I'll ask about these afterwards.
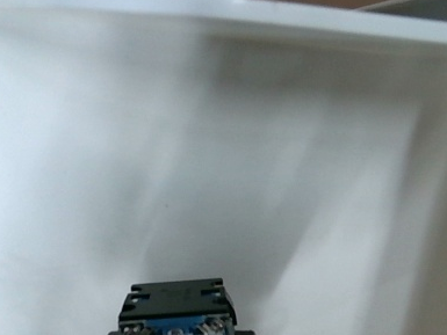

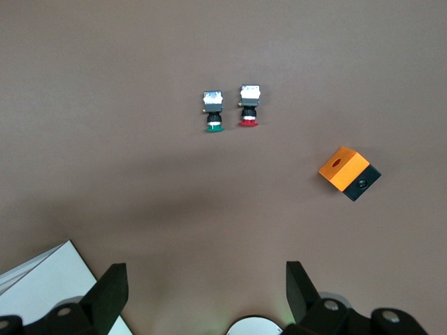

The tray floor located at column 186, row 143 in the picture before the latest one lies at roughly 19.5 cm from the camera.
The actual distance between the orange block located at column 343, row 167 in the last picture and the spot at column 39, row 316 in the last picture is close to 61.9 cm.
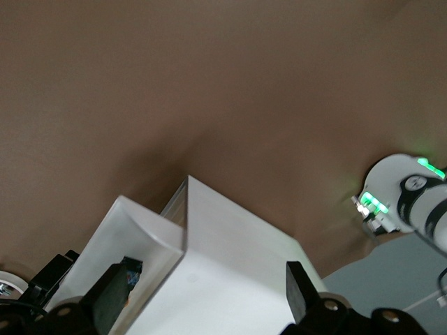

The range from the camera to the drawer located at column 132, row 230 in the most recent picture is 38.3 cm.
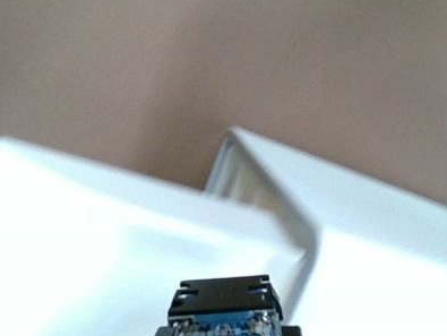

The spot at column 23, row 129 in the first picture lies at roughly 18.4 cm from the camera.
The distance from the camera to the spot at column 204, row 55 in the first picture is 18.0 cm.
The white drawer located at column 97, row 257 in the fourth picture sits 22.4 cm from the camera.
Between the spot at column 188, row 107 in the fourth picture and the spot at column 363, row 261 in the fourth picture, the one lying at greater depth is the spot at column 188, row 107 in the fourth picture.
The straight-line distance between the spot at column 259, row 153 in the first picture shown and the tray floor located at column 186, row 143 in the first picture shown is 3.2 cm.
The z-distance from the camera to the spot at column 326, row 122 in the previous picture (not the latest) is 62.2 cm.
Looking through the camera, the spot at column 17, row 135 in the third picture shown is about 55.8 cm away.
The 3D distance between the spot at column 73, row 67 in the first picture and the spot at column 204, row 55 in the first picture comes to 5.2 cm.
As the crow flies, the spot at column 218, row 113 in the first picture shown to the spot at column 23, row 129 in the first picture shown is 8.1 cm.
